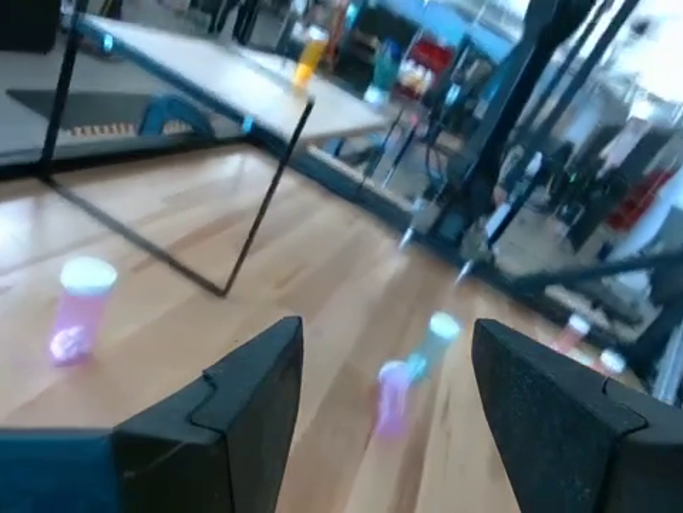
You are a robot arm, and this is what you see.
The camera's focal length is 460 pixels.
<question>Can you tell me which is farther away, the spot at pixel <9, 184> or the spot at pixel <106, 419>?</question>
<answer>spot at pixel <9, 184></answer>
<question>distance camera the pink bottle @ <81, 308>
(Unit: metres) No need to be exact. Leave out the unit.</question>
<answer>0.25</answer>
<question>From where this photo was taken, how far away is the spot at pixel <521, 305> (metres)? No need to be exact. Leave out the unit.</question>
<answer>0.73</answer>
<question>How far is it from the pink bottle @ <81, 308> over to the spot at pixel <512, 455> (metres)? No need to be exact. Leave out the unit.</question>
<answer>0.24</answer>
